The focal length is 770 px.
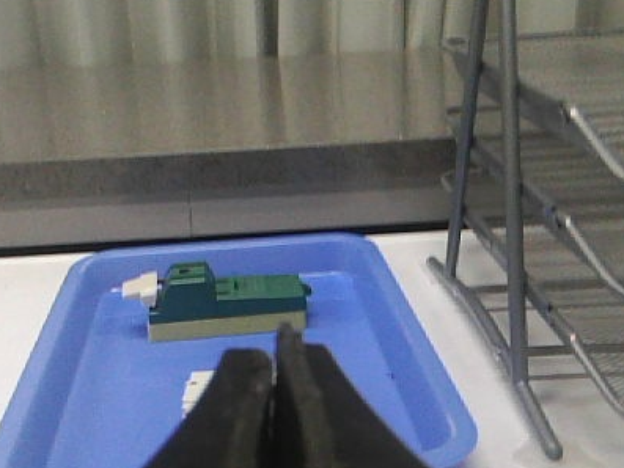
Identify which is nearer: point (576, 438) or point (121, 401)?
point (576, 438)

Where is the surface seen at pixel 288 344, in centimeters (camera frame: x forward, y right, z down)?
(11.8, -0.4, 1.7)

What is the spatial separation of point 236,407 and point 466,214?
1.797ft

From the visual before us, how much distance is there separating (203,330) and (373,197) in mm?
259

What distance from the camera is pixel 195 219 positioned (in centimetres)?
75.4

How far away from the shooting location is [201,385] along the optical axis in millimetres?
449

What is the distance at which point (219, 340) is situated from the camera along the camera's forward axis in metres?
0.572

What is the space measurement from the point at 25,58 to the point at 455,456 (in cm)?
108.8

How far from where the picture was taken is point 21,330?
599 millimetres

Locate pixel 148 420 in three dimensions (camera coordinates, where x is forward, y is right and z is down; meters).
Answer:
(0.479, -0.102, 0.116)

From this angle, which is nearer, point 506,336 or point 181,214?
point 506,336

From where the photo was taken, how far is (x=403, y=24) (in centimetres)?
128.2

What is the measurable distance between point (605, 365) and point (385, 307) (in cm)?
15.0

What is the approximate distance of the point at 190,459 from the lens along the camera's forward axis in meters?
0.085

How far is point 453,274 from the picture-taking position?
643 millimetres

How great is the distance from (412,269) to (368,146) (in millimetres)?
127

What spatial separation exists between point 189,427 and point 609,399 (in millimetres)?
361

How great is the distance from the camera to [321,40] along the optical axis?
1296 mm

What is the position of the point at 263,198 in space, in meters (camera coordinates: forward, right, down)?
(0.751, -0.048, -0.035)

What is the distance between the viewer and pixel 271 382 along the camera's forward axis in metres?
0.112

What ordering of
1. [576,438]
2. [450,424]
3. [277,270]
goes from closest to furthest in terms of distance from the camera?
1. [450,424]
2. [576,438]
3. [277,270]

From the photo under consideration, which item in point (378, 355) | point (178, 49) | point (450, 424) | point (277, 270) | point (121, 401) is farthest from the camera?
point (178, 49)

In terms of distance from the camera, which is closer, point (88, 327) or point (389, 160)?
point (88, 327)
